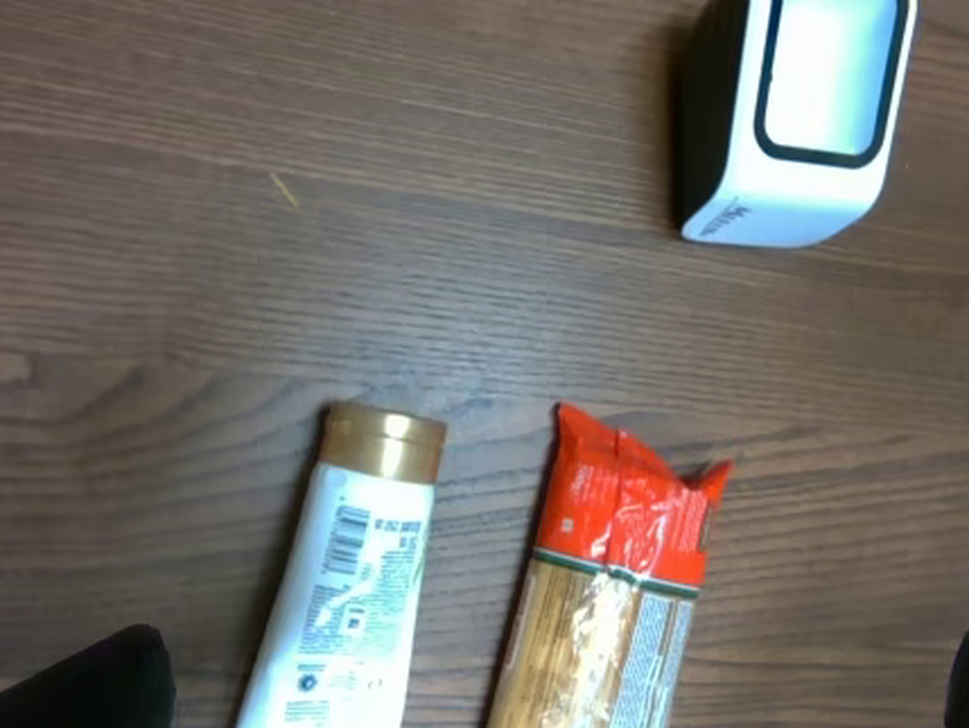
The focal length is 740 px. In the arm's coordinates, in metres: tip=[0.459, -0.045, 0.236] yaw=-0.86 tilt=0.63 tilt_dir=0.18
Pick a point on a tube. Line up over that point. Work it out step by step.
Tube: at (317, 724)
Going straight down, the gripper lands at: (366, 534)
Offset right in the picture ≈ -0.015 m
Offset up in the picture ≈ -0.074 m
Picture right, in the arm's axes = (cos(yaw), sin(yaw)) = (cos(-0.86), sin(-0.86)) = (0.652, -0.758)
Picture up, in the arm's axes = (-sin(yaw), cos(yaw)) = (0.758, 0.652)
Move = offset right × picture right + offset up × picture up = -0.015 × (0.652, -0.758) + (-0.074) × (0.758, 0.652) = (-0.066, -0.037) m
Goal = tip + move = (0.459, -0.045) + (-0.066, -0.037) = (0.393, -0.082) m
Distance to move = √((-0.066)² + (-0.037)²) = 0.076 m
Lined up before the move (within 0.02 m)? 0.076 ≥ 0.02, so no
